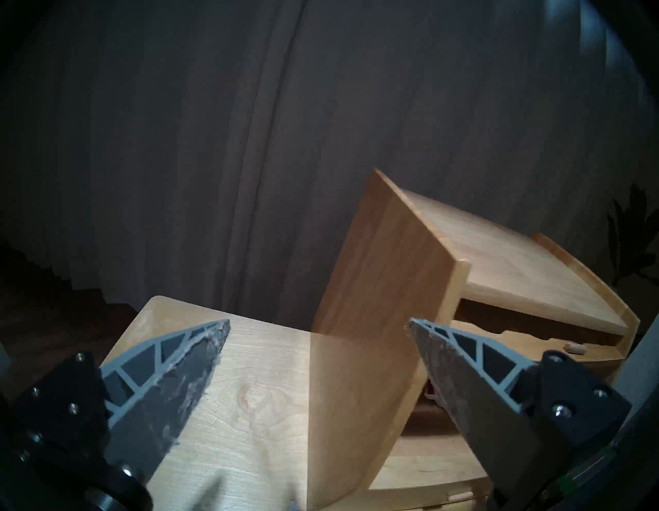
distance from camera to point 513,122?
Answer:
about 0.834 meters
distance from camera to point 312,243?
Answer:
about 1.094 meters
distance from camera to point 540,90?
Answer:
about 0.763 meters
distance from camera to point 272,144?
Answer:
about 0.899 meters
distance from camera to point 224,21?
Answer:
about 0.679 meters
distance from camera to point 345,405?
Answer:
about 0.283 meters
